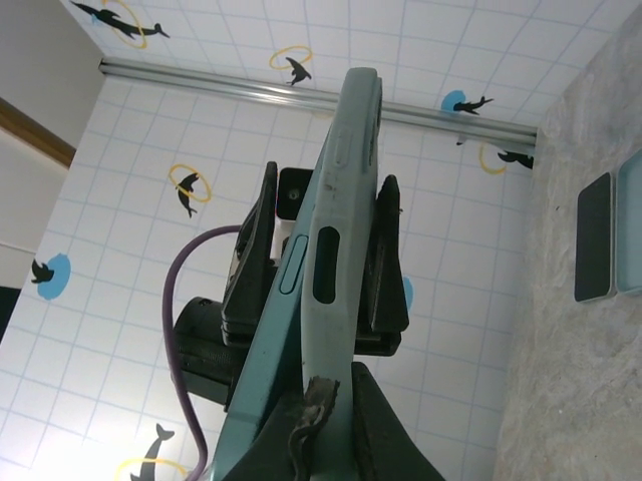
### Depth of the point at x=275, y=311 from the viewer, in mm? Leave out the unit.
116

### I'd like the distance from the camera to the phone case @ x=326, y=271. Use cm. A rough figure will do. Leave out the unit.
9

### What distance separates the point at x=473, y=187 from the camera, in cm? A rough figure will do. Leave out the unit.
79

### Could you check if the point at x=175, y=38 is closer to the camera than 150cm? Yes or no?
yes

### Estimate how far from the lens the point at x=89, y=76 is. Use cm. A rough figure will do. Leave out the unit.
190

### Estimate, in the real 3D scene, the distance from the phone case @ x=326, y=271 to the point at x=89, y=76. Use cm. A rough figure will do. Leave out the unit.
229

